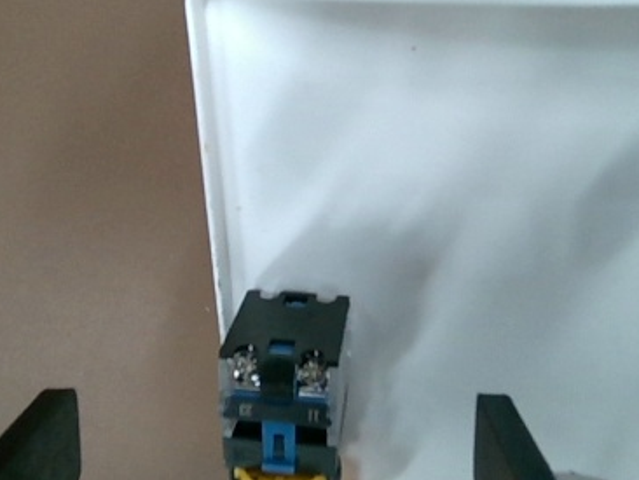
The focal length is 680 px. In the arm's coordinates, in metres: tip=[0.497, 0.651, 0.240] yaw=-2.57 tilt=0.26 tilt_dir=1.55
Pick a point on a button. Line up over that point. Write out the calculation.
Button: pixel (281, 444)
Spot straight below the gripper: (290, 384)
Offset right in the picture ≈ -0.003 m
Offset up in the picture ≈ -0.019 m
Picture right, in the arm's axes = (cos(yaw), sin(yaw)) = (cos(-2.57), sin(-2.57)) = (-0.841, -0.541)
Picture up, in the arm's axes = (-sin(yaw), cos(yaw)) = (0.541, -0.841)
Move = offset right * picture right + offset up * picture up = -0.003 * (-0.841, -0.541) + (-0.019) * (0.541, -0.841) = (-0.008, 0.018) m
Target = tip + move = (0.497, 0.651) + (-0.008, 0.018) = (0.489, 0.669) m
Length of the move = sqrt((-0.008)^2 + 0.018^2) = 0.01970 m
Lined up before moving (within 0.02 m)? 0.01970 < 0.02, so yes
